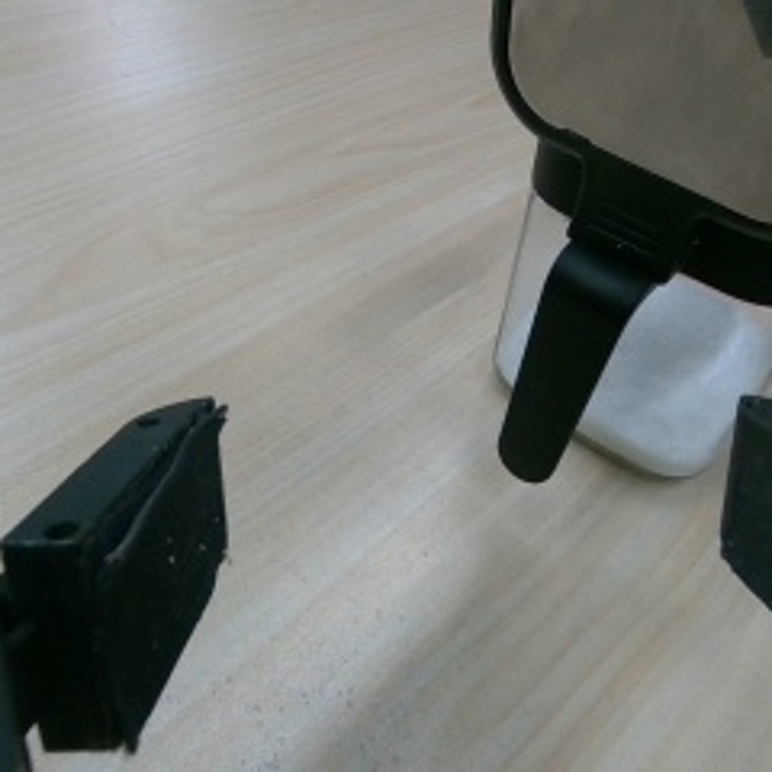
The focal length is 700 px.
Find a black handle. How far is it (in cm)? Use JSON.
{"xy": [599, 281], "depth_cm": 13.6}
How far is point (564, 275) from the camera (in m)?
0.138
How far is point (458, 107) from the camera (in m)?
0.347
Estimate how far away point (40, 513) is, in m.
0.069
